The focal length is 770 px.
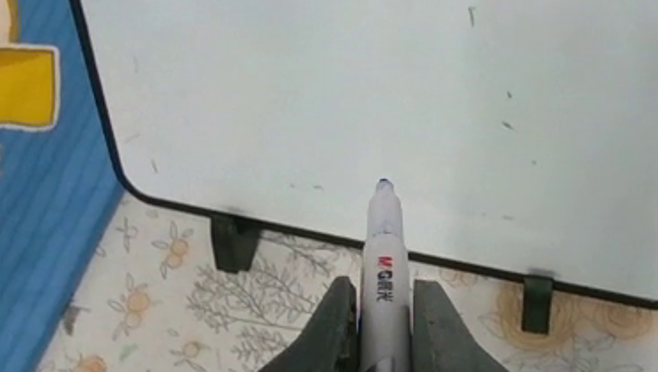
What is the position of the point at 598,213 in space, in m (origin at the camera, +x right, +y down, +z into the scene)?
(0.114, 0.012, 0.315)

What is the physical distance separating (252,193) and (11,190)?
16.3 cm

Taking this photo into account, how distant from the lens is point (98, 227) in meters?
0.439

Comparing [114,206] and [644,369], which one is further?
[114,206]

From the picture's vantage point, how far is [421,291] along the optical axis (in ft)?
0.442

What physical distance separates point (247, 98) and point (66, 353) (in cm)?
18.0

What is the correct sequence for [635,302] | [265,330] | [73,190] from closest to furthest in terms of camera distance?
[635,302] → [265,330] → [73,190]

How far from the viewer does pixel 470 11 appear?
290mm

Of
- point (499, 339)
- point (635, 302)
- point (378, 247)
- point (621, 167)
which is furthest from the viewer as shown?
point (499, 339)

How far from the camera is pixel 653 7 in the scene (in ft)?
0.858

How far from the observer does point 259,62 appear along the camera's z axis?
0.341 metres

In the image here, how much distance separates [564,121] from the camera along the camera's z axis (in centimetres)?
29.9

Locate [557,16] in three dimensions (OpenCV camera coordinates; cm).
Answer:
(8.5, -6.2, 27.7)

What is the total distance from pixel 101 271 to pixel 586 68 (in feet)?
0.936

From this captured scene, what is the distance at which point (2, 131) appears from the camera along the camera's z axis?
0.477m

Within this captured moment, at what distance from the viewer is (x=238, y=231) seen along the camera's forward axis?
1.310ft

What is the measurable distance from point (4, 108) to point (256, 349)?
22.4cm

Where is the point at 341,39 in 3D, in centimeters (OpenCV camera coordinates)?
(0.6, -6.0, 31.9)

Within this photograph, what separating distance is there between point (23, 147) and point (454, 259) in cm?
27.0

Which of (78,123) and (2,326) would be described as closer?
(2,326)

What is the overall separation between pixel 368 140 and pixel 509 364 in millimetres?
129

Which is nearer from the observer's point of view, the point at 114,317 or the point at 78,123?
the point at 114,317

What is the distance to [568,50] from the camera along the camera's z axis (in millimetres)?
283
